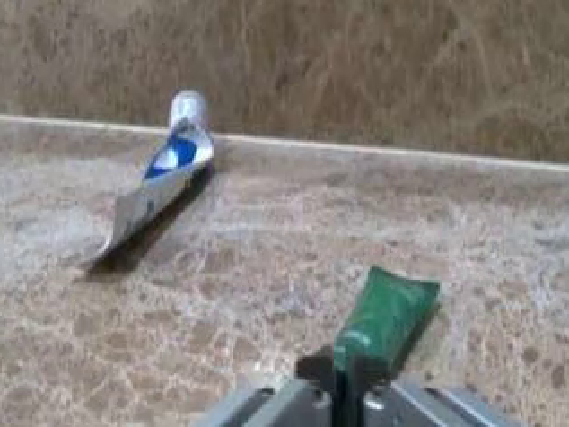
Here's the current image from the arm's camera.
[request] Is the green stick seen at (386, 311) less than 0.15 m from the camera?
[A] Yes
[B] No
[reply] B
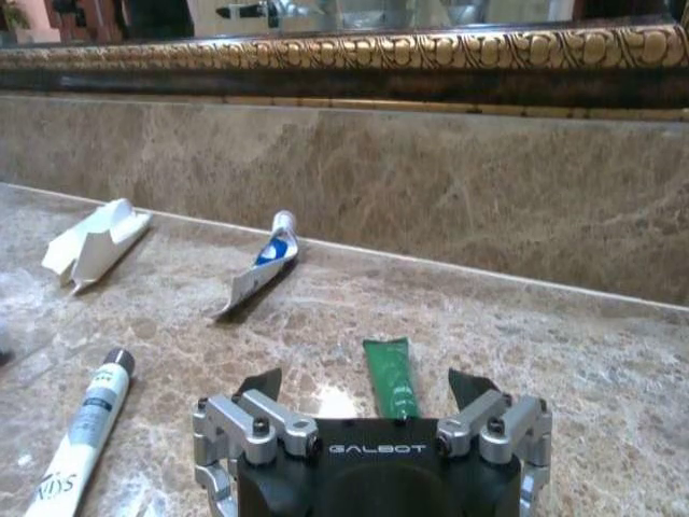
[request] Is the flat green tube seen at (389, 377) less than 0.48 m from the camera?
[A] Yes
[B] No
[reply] A
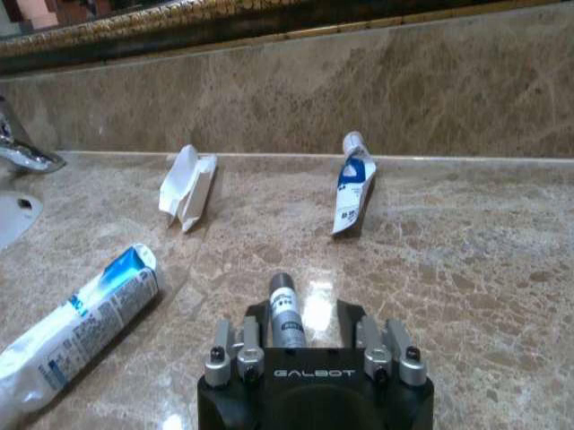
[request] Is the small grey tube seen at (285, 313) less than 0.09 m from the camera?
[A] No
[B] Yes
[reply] A
